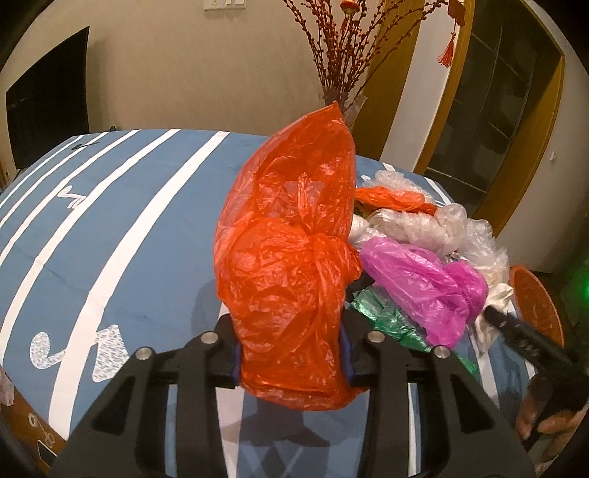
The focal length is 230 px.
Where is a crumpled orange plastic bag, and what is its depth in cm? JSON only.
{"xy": [291, 257], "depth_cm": 8.9}
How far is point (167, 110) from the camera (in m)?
0.775
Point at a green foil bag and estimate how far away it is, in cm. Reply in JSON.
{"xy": [390, 320], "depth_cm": 16.4}
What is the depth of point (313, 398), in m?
0.077
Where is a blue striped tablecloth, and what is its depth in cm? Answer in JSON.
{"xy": [147, 228], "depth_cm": 21.7}
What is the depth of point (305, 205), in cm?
10.3
